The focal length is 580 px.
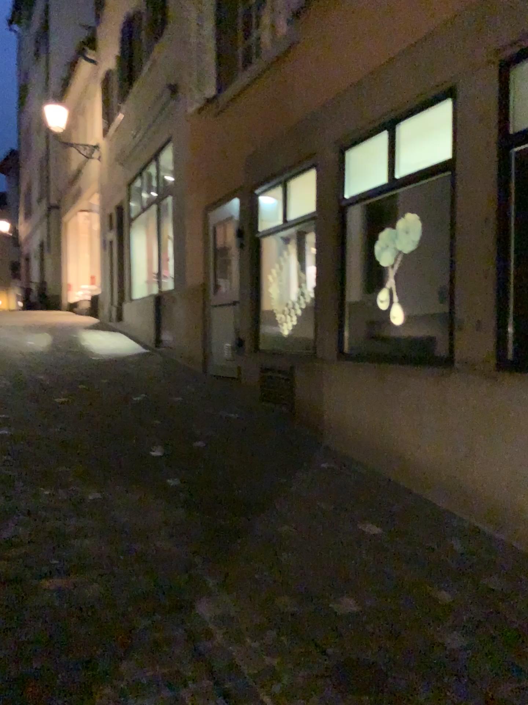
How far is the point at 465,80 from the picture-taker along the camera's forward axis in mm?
3191

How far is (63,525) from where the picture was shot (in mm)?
2838

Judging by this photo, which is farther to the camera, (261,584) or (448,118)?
(448,118)

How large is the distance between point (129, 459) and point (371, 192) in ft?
8.08

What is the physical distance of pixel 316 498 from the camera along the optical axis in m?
3.37

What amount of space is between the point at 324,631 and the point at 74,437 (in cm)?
267

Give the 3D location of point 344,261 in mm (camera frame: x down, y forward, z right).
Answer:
(-636, 4445, 619)

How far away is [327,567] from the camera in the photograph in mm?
2594

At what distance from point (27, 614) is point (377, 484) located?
85.2 inches

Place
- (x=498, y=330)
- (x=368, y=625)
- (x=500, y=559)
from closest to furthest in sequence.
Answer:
(x=368, y=625)
(x=500, y=559)
(x=498, y=330)

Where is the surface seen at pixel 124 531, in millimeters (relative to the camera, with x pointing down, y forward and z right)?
(911, 2836, -680)

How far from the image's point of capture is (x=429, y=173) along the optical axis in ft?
11.5

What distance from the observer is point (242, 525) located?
299 centimetres

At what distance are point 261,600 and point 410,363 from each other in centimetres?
181

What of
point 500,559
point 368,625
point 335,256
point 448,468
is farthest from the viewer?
point 335,256

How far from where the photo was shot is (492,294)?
3016mm

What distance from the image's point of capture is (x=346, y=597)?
2.36 metres

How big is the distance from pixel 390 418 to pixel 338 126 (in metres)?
2.17

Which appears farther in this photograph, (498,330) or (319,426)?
(319,426)

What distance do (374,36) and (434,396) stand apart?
246 cm

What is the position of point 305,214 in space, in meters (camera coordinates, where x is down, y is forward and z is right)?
(-1.07, 4.80, 0.35)

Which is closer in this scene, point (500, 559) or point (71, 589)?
point (71, 589)

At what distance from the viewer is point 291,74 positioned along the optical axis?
480 centimetres
